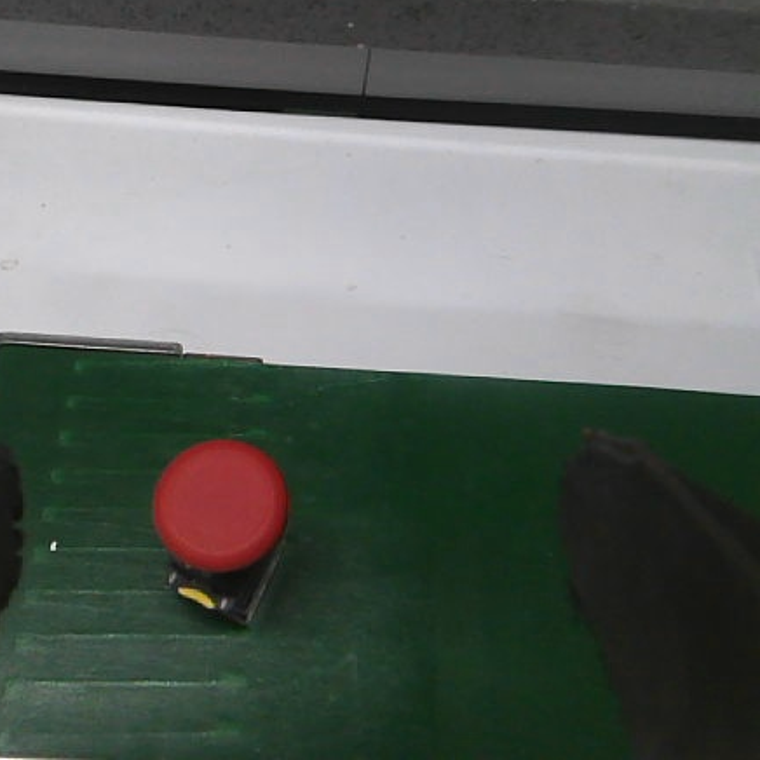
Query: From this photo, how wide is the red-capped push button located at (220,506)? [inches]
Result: 1.6 in
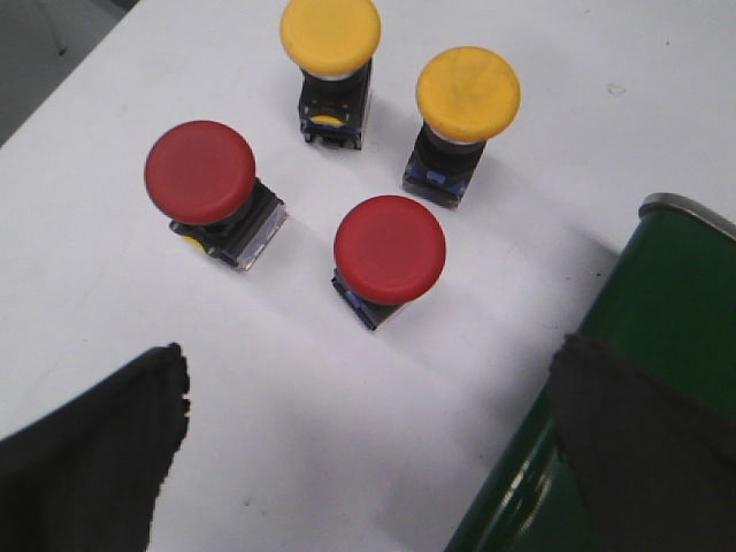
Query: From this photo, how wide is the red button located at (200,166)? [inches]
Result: 1.5 in
